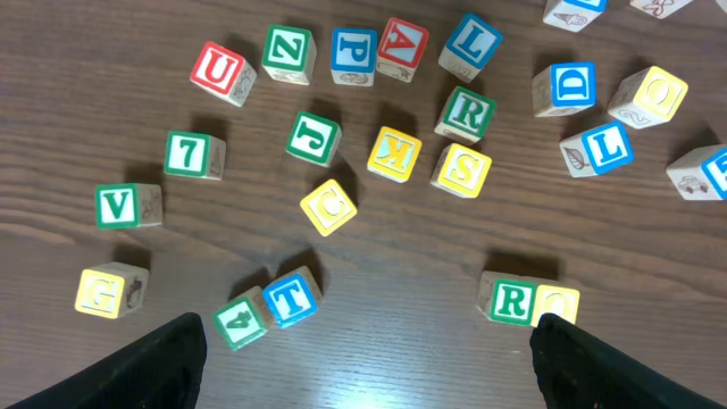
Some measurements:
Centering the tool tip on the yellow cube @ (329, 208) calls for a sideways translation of 1.0in left.
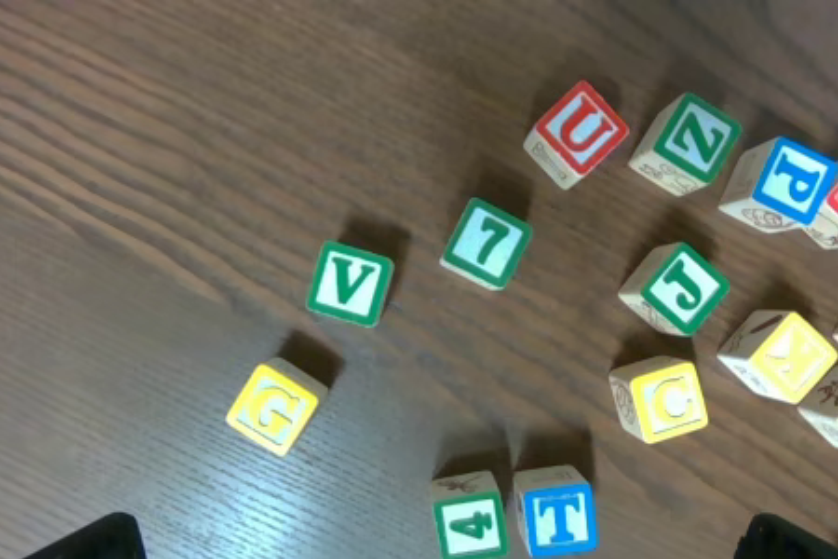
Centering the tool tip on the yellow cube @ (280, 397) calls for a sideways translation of 2.6in left.
